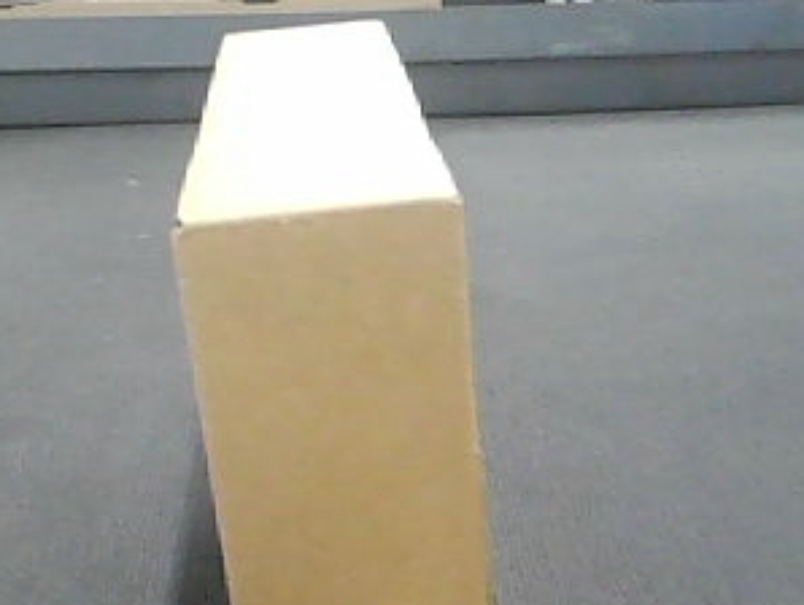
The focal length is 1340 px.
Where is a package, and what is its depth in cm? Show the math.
Position in the image: (338, 403)
Edge pixels: (201, 407), (472, 382)
Size in the image = sqrt((472 - 201)**2 + (407 - 382)**2) = 272 px
True size ~ 5.1 cm
Depth = focal length * true size / size in the image = 1340 * 5.1 / 272 = 25.1 cm
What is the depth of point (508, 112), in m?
1.010
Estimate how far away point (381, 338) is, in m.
0.241
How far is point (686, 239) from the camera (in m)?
0.712
